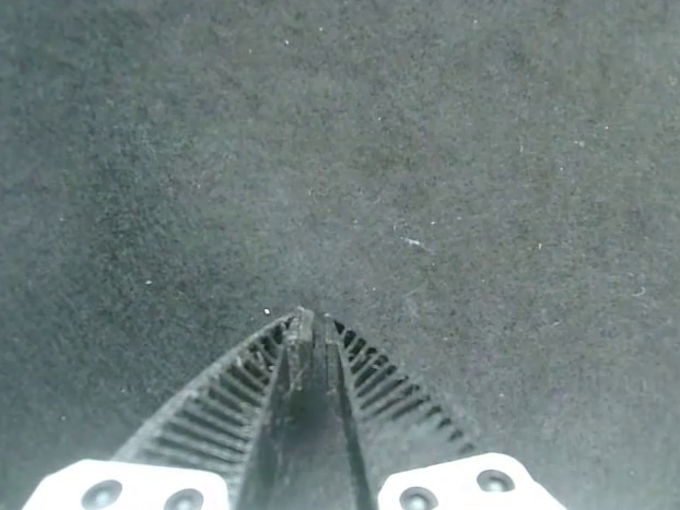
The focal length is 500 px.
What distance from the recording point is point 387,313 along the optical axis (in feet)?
0.459

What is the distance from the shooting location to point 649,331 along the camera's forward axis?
0.456 ft

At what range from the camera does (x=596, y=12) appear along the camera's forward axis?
0.497ft

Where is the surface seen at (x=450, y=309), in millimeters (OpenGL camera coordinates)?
(31, -15, -140)

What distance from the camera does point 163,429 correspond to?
0.292ft

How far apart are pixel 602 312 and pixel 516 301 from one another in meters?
0.024

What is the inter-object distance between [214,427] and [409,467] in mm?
35

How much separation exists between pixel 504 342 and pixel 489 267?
2.1 cm

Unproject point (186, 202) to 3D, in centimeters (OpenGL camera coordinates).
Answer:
(-4.4, 1.5, -14.3)

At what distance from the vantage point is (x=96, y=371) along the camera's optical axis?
0.453 ft

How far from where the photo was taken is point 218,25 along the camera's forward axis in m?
0.150

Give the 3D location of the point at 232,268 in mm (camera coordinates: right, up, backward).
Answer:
(-31, -4, -141)

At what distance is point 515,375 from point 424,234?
0.046m

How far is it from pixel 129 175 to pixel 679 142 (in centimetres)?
16.1

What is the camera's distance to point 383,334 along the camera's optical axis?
139mm

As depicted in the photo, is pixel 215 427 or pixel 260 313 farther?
pixel 260 313

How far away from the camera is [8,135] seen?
0.145 metres

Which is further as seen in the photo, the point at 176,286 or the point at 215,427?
the point at 176,286

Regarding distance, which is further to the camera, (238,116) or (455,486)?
(238,116)

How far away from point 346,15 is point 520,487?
13.4 centimetres

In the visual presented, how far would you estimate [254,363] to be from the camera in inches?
4.27
